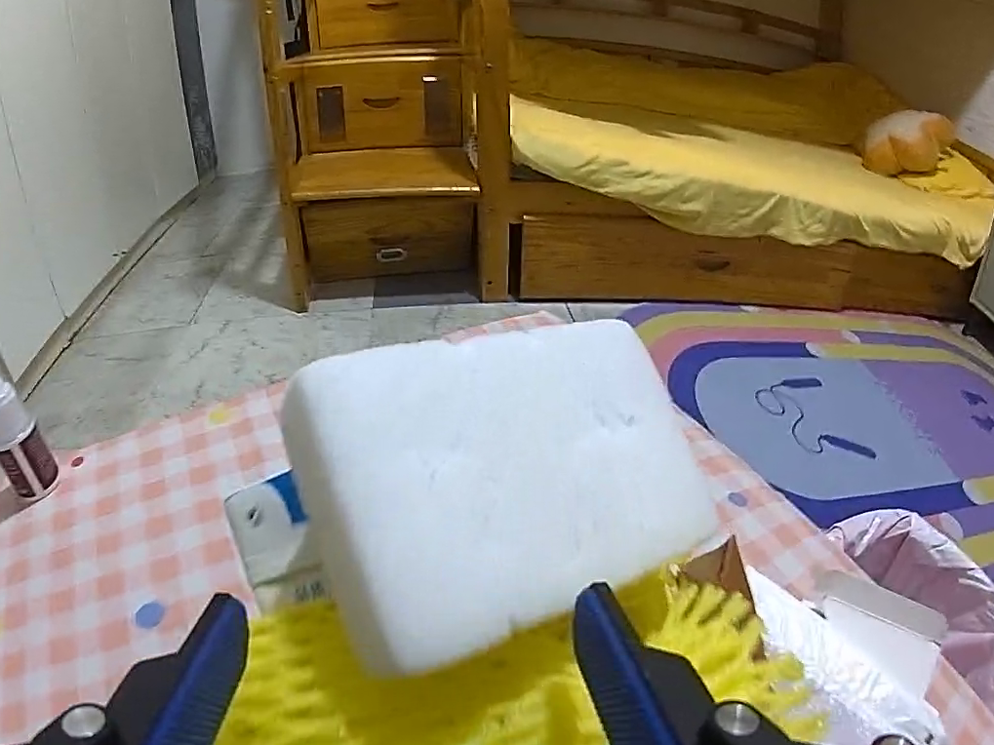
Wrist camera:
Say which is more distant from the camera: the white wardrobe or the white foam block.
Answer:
the white wardrobe
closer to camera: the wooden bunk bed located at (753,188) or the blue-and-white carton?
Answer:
the blue-and-white carton
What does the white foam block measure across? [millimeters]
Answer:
65 millimeters
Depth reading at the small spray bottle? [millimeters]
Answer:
282 millimeters
